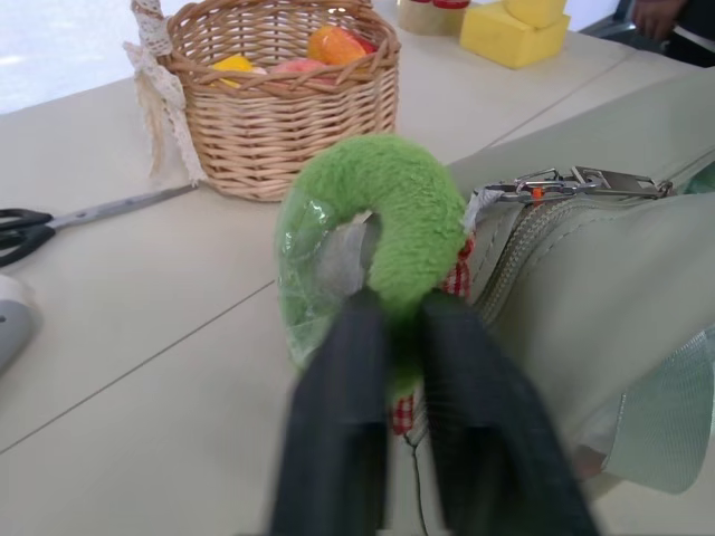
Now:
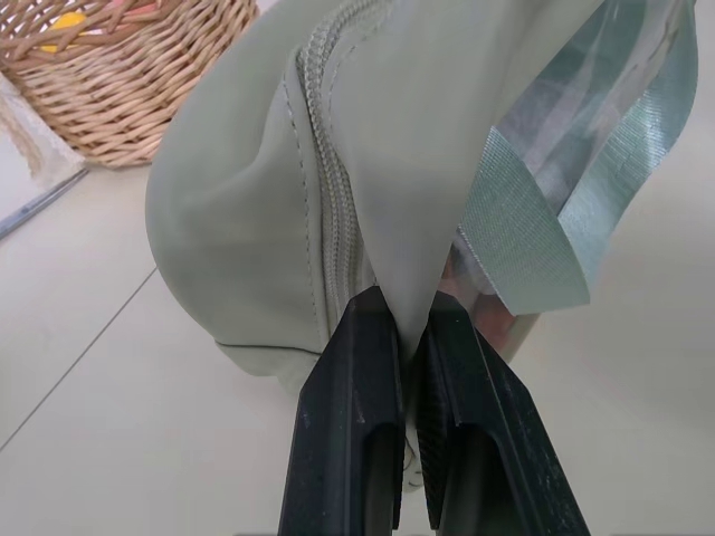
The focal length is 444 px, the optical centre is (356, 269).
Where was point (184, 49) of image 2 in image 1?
[338, 122]
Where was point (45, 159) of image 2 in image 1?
[164, 164]
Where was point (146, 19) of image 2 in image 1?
[323, 89]
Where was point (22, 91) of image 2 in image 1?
[187, 107]
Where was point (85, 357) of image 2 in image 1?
[151, 363]
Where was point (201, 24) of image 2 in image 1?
[359, 106]
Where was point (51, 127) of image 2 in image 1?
[193, 143]
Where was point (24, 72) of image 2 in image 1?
[199, 94]
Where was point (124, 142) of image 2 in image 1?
[248, 176]
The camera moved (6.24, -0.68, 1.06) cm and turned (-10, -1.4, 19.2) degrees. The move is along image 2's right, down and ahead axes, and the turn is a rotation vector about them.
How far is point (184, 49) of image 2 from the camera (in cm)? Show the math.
In image 1: (338, 122)
Lens distortion: small
Without the rotation = (338, 122) rotated by (10, 1.4, -19.2) degrees = (283, 46)
Disparity in x = 283 − 184 = 99 px
Pixels from centre = 283 − 356 = -73 px
Depth = (focal length × move right − pixels from centre × move ahead) ÷ disparity = (444 × 6.24 − (-73) × 1.06) ÷ 99 = (2770.56 − (-77.38)) ÷ 99 = 2847.94 ÷ 99 = 28.8 cm
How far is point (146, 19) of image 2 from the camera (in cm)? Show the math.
In image 1: (323, 89)
Lens distortion: small
Without the rotation = (323, 89) rotated by (10, 1.4, -19.2) degrees = (255, 15)
Disparity in x = 255 − 146 = 109 px
Pixels from centre = 255 − 356 = -101 px
Depth = (focal length × move right − pixels from centre × move ahead) ÷ disparity = (444 × 6.24 − (-101) × 1.06) ÷ 109 = (2770.56 − (-107.06)) ÷ 109 = 2877.62 ÷ 109 = 26.4 cm
